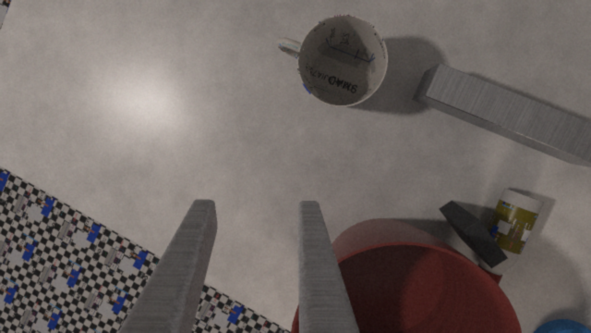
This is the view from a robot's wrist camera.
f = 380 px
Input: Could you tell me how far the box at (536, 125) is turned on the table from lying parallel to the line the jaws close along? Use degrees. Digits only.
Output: 21
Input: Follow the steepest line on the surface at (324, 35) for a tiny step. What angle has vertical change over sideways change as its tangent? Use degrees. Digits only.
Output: 87
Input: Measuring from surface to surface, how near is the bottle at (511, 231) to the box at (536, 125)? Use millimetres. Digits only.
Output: 56
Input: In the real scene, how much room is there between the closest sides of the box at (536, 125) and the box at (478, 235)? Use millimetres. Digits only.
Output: 99
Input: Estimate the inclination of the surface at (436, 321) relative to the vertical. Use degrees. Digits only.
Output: 10
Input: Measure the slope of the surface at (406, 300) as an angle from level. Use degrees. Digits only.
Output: 0
